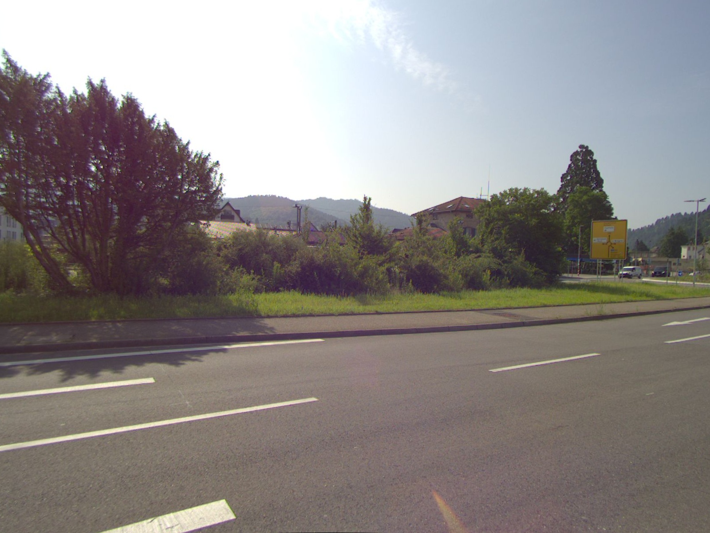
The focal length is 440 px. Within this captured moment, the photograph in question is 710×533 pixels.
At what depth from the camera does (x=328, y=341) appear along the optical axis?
28.6ft

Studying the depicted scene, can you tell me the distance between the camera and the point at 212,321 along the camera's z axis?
955 centimetres

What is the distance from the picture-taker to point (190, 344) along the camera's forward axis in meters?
8.08

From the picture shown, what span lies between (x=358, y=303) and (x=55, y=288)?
28.2 ft

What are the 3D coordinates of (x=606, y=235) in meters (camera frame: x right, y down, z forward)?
(24.21, -2.88, 43.48)

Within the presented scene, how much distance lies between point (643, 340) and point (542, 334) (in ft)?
6.76

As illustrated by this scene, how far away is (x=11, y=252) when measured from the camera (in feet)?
41.6

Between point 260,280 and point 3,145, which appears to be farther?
point 260,280

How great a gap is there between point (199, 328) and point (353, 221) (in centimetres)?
1338

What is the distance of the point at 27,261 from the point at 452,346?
1278cm

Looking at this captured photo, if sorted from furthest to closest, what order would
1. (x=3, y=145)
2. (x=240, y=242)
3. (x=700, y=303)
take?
(x=700, y=303) > (x=240, y=242) > (x=3, y=145)

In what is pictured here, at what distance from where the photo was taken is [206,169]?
1304 centimetres

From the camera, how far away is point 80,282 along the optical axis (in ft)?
42.6

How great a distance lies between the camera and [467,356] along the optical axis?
764cm

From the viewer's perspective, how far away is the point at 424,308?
539 inches

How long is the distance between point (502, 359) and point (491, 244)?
21287 millimetres

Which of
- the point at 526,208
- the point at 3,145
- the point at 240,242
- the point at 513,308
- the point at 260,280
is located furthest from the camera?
the point at 526,208

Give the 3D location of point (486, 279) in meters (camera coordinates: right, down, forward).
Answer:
(7.38, 0.70, 25.00)

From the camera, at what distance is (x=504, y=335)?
10095 mm

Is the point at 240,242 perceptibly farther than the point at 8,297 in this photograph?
Yes

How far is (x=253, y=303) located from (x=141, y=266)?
12.8ft

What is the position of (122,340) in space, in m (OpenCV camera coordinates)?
(-4.26, 1.31, 7.79)

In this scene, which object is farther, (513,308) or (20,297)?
(513,308)
